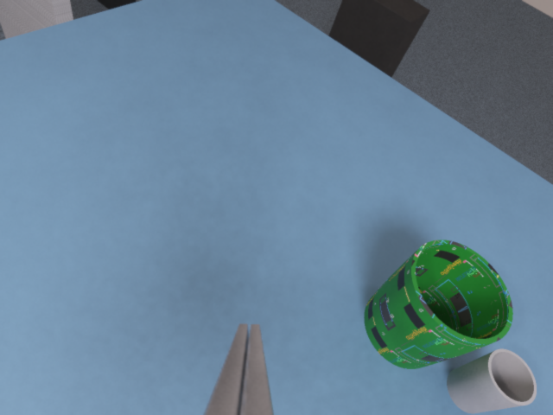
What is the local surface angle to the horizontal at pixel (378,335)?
86°
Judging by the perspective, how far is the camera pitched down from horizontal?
52°
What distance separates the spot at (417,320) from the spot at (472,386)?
0.094 m
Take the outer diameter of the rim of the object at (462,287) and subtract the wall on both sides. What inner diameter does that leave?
0.082 m
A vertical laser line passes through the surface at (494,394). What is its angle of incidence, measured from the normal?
89°
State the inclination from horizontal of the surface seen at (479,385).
88°
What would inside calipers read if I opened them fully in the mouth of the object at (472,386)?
0.039 m
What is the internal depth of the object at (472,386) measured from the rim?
0.057 m
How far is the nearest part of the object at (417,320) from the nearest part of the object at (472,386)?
0.014 m
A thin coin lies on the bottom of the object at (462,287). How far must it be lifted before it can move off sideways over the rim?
0.095 m
